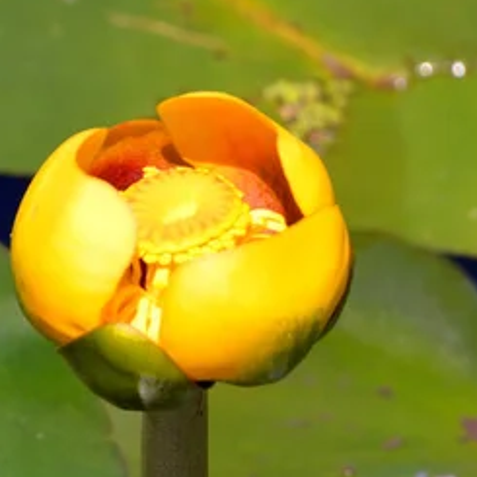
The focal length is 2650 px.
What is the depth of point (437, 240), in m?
0.47
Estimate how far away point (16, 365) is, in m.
0.40
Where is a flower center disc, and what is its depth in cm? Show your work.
Position in the image: (185, 213)
Edge pixels: (135, 215), (248, 213)
Size in the image = sqrt((248 - 135)^2 + (215 - 213)^2) = 113 px
Actual size: about 1.3 cm
Depth = focal length * actual size / size in the image = 2650 * 1.3 / 113 = 30.5 cm
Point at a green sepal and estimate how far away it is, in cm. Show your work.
Position in the image: (127, 368)
Edge pixels: (65, 345), (183, 394)
Size in the image = sqrt((183 - 65)^2 + (394 - 345)^2) = 128 px
Actual size: about 1.5 cm
Depth = focal length * actual size / size in the image = 2650 * 1.5 / 128 = 31.1 cm
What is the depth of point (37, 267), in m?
0.30
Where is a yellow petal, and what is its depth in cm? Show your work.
Position in the image: (71, 242)
Edge pixels: (61, 343), (84, 131)
Size in the image = sqrt((84 - 61)^2 + (343 - 131)^2) = 213 px
Actual size: about 2.4 cm
Depth = focal length * actual size / size in the image = 2650 * 2.4 / 213 = 29.9 cm
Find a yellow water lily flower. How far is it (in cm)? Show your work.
Position in the image: (180, 250)
Edge pixels: (16, 277), (343, 222)
Size in the image = sqrt((343 - 16)^2 + (277 - 222)^2) = 332 px
Actual size: about 3.8 cm
Depth = focal length * actual size / size in the image = 2650 * 3.8 / 332 = 30.3 cm
